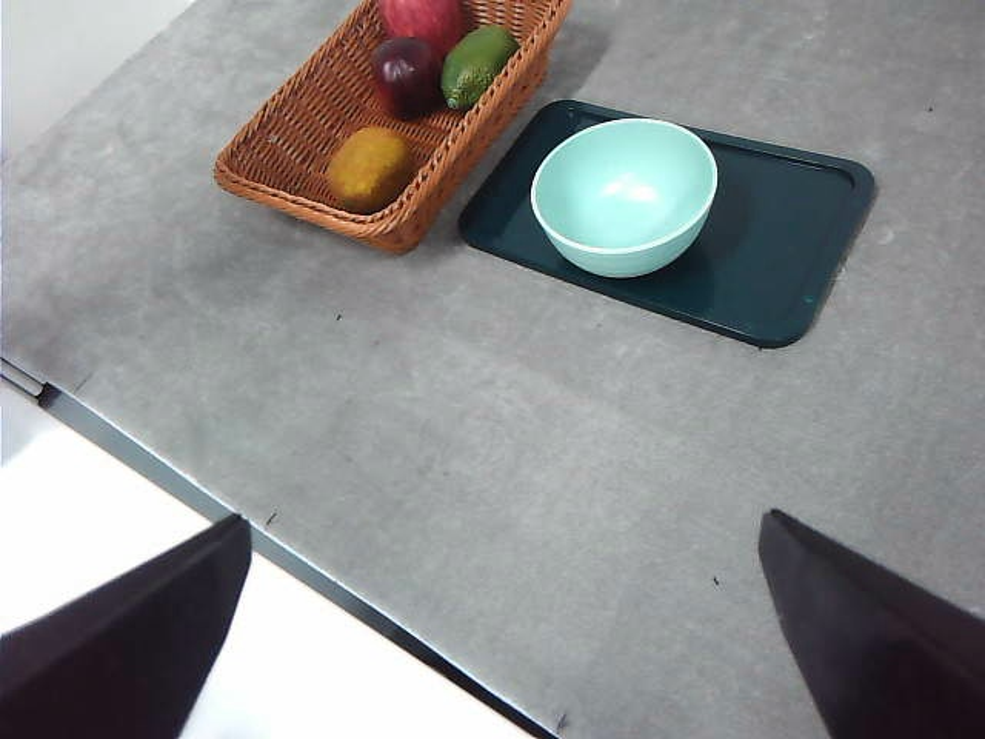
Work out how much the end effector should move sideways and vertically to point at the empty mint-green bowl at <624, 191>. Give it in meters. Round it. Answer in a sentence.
0.09 meters right and 0.01 meters up should do it.
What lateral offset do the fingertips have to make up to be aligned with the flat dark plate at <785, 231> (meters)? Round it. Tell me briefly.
0.19 meters right.
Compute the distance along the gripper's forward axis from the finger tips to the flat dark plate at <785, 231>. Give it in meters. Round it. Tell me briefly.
Close to 0.37 meters.
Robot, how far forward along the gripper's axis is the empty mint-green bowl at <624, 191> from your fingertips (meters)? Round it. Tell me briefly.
Around 0.41 meters to go.
